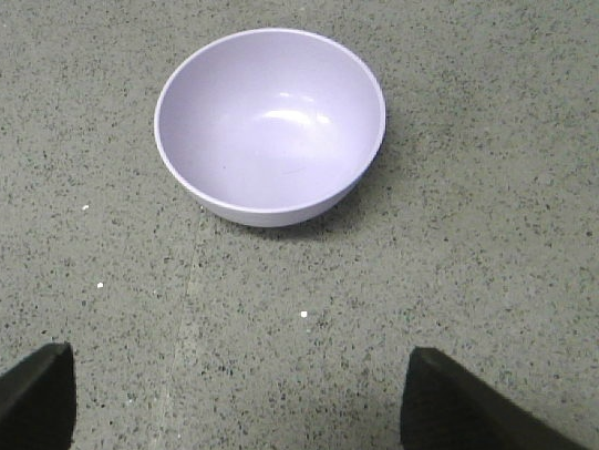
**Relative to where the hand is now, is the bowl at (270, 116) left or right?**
right

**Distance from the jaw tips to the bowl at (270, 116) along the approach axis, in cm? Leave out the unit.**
27.3

